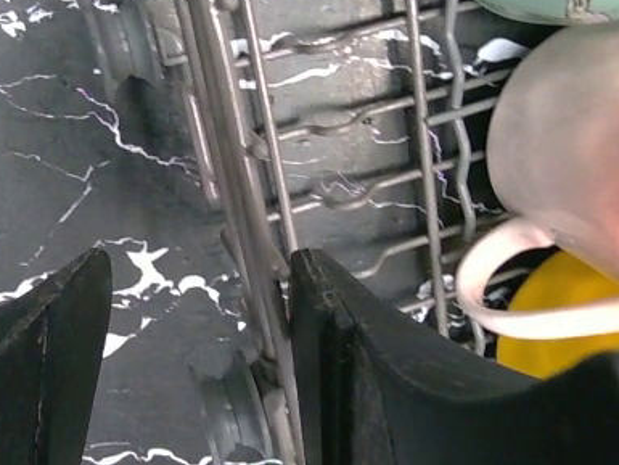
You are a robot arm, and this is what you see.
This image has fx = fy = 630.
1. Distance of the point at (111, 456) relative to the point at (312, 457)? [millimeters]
About 172 mm apart.
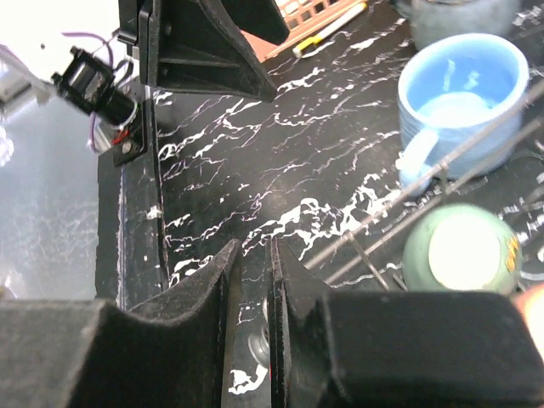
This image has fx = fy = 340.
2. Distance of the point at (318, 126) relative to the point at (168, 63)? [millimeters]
About 247 mm apart.
